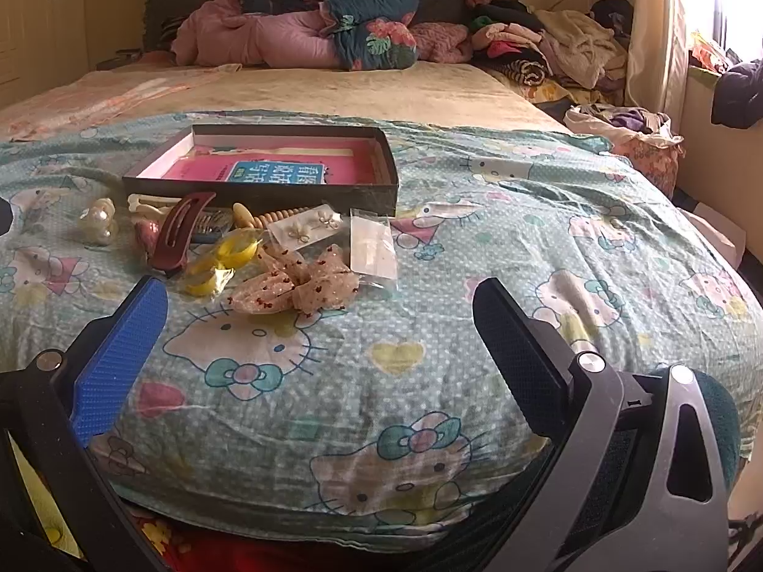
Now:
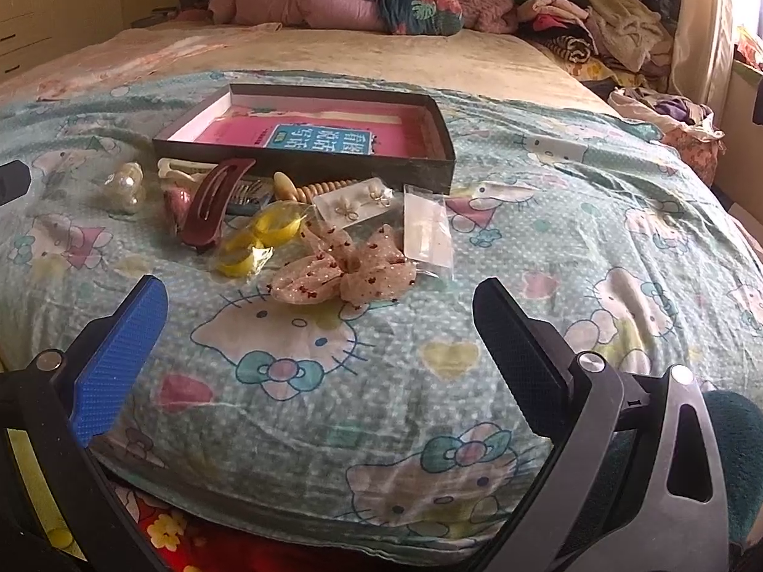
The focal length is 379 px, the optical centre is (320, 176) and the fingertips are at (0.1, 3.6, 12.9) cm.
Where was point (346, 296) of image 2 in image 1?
[298, 305]
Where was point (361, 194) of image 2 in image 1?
[312, 219]
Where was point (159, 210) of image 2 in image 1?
[131, 241]
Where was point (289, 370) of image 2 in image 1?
[251, 374]
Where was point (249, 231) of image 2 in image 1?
[212, 255]
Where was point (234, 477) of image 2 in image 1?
[209, 475]
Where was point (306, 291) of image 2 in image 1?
[263, 302]
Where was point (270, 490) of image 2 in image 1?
[242, 485]
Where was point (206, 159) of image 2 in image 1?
[171, 194]
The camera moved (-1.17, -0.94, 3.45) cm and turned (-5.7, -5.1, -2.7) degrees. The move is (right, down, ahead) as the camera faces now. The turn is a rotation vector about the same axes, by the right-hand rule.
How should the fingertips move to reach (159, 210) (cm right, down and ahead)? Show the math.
Match in image 1: (131, 241)
Lens distortion: too large to triangulate
Depth by eye ≈ 32.9 cm
Right of the camera ≈ -14.9 cm
Down from the camera ≈ 3.2 cm
From the fingertips = (right, down, depth) - fingertips = (-14.9, 3.2, 32.9) - (0.1, 3.6, 12.9) = (-15.0, -0.4, 20.0) cm
Is that point where the fingertips would close? no
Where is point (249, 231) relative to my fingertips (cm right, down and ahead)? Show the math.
Match in image 1: (212, 255)
Lens distortion: too large to triangulate
Depth by eye ≈ 28.5 cm
Right of the camera = (x - centre x) × depth / focal length = (249 - 320) × 28.5 / 379 = -5.3 cm
Down from the camera = (y - centre y) × depth / focal length = (231 - 176) × 28.5 / 379 = 4.1 cm
From the fingertips = (right, down, depth) - fingertips = (-5.3, 4.1, 28.5) - (0.1, 3.6, 12.9) = (-5.4, 0.5, 15.6) cm
Is that point where the fingertips would close? no
